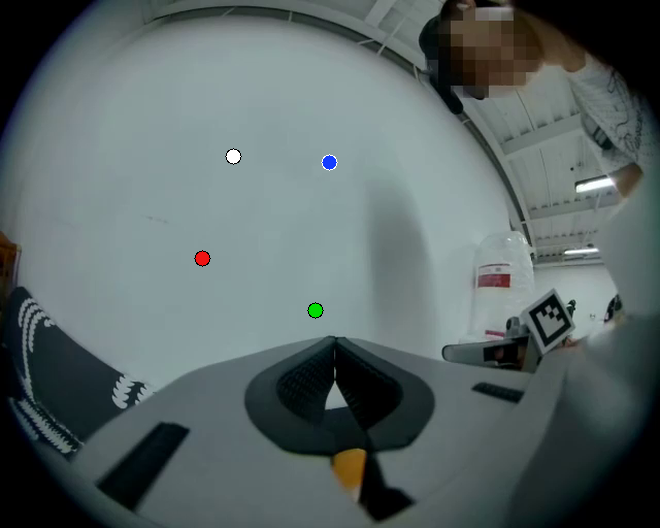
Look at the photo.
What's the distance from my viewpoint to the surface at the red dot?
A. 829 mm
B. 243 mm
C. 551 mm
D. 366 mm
B
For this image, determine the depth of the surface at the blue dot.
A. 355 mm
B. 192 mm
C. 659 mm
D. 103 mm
A
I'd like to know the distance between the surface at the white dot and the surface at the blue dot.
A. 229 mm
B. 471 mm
A
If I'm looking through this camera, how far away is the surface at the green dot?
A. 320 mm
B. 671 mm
A
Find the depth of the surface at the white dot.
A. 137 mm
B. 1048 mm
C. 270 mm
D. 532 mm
C
